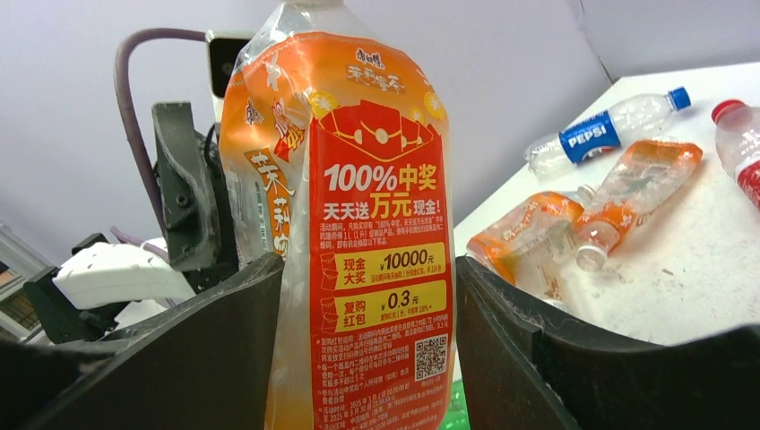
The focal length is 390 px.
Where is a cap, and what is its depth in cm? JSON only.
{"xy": [679, 96], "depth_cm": 53.4}
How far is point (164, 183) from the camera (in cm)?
22.2
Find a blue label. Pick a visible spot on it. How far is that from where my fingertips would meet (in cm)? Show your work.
Where the fingertips would meet: at (369, 262), depth ≈ 14.9 cm
Blue label: at (590, 138), depth ≈ 59.5 cm
Ahead = object depth − fingertip depth = 59.5 − 14.9 = 44.6 cm
Right of the fingertips ≈ 33.1 cm
Down from the fingertips ≈ -13.5 cm
Distance = √(ahead² + right² + down²) = √(44.6² + 33.1² + (-13.5)²) = 57.2 cm
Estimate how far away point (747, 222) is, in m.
0.376
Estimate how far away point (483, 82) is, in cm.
75.4
